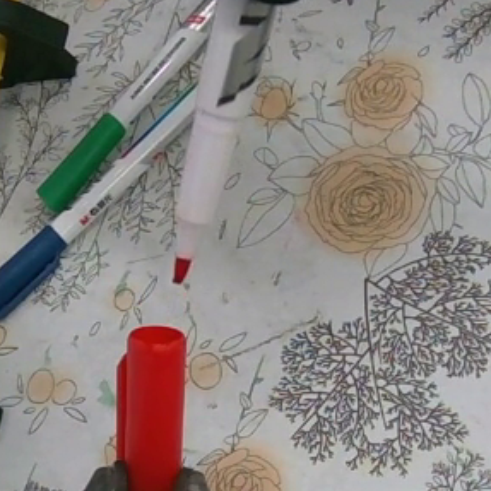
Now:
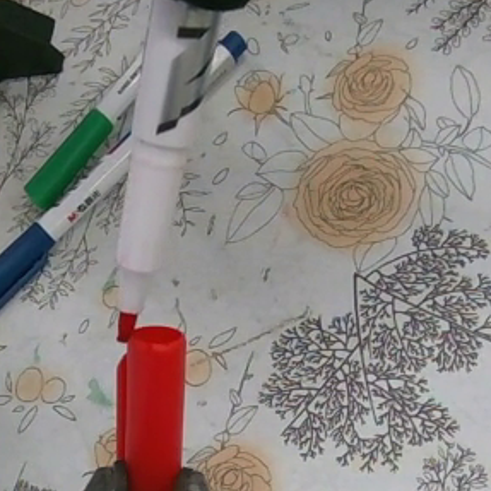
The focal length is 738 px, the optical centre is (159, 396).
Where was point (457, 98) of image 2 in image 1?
[468, 106]
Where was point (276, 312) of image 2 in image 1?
[286, 316]
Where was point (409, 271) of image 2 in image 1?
[420, 276]
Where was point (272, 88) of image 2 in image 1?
[284, 94]
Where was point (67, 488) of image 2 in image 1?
[75, 489]
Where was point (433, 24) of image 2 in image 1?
[445, 32]
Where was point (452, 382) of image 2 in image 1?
[461, 387]
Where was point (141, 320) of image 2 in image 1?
[147, 322]
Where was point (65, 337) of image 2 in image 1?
[76, 340]
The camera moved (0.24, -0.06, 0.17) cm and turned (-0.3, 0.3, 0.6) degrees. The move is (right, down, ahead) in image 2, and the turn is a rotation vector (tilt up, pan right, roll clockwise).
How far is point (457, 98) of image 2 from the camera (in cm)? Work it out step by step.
Same point in image 1: (468, 106)
Lens distortion: small
Without the rotation = (468, 106) rotated by (0.3, -0.3, -0.6) degrees = (461, 99)
Shift in x = 461 - 457 = 4 px, too small to triangulate
Depth by eye ~ 24.0 cm
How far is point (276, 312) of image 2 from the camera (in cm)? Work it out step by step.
Same point in image 1: (286, 316)
Lens distortion: small
Without the rotation = (286, 316) rotated by (0.3, -0.3, -0.6) degrees = (281, 311)
Shift in x = 281 - 276 = 5 px, too small to triangulate
Depth by eye ~ 24.0 cm
